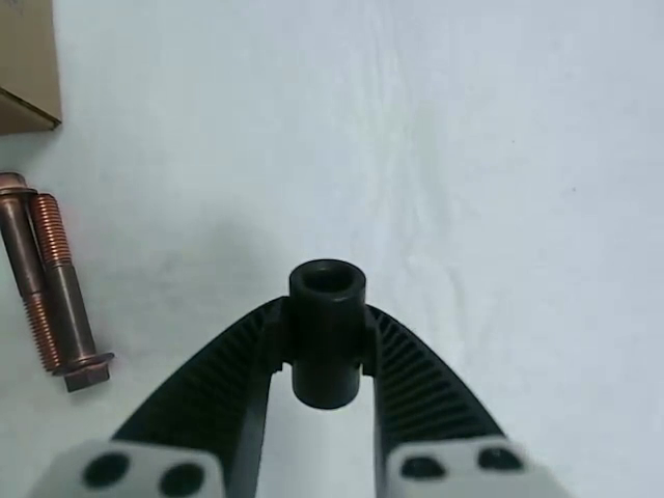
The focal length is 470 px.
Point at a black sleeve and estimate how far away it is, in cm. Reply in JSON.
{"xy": [327, 301], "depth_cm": 12.0}
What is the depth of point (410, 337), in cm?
11.9
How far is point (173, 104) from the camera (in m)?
0.183
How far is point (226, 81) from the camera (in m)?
0.184
